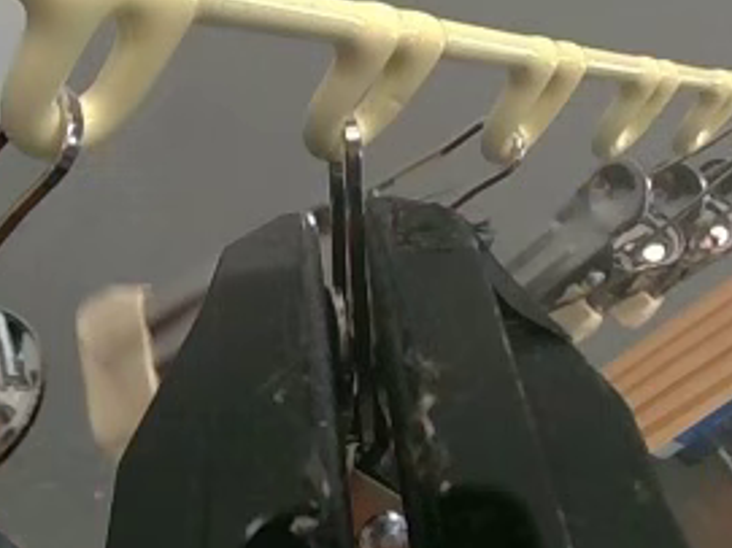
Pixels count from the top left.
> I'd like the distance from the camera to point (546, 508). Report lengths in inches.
Point (546, 508) sits about 2.6 inches away.
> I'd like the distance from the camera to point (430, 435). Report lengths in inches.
Point (430, 435) sits about 2.7 inches away.
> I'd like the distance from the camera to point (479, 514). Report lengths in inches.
Point (479, 514) sits about 2.6 inches away.
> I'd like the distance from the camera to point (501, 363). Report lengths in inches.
Point (501, 363) sits about 2.9 inches away.
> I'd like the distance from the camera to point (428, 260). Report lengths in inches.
Point (428, 260) sits about 3.5 inches away.
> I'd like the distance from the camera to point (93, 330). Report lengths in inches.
Point (93, 330) sits about 4.9 inches away.
